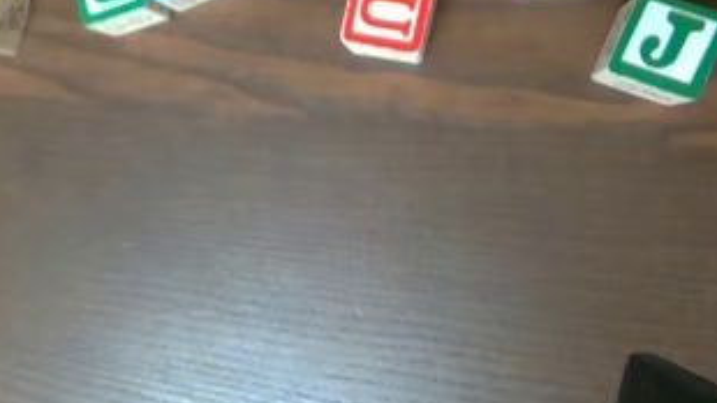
[request] I want to know how far the surface at (52,49) is from the camera.
[A] 17.6 centimetres
[B] 33.2 centimetres
[reply] B
[request] I want to know how far the surface at (33,260) is from the camera.
[A] 48.0 centimetres
[B] 34.0 centimetres
[C] 67.6 centimetres
[D] 95.3 centimetres
[reply] B
[request] I want to know how far the surface at (299,63) is from the camera.
[A] 32.0 centimetres
[B] 21.3 centimetres
[C] 14.1 centimetres
[reply] A
[request] I want to know how far the surface at (516,135) is from the camera.
[A] 60.7 centimetres
[B] 31.2 centimetres
[reply] B
[request] I want to know how far the surface at (121,327) is from the camera.
[A] 20.8 centimetres
[B] 33.7 centimetres
[C] 12.9 centimetres
[reply] B
